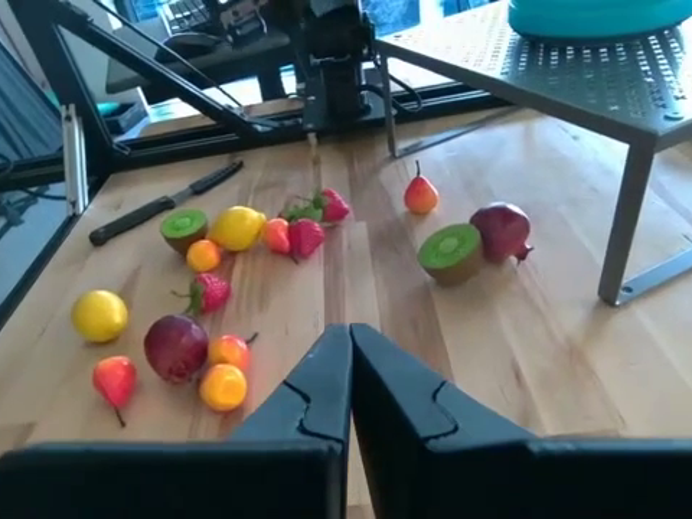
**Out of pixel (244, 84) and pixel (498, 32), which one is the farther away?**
pixel (244, 84)

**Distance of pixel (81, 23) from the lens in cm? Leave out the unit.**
53.5

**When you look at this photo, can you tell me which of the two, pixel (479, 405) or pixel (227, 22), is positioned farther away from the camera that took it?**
pixel (227, 22)

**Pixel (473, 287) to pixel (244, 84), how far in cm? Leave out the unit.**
70.3

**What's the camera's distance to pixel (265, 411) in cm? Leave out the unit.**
6.4

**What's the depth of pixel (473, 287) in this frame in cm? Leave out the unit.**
37.9

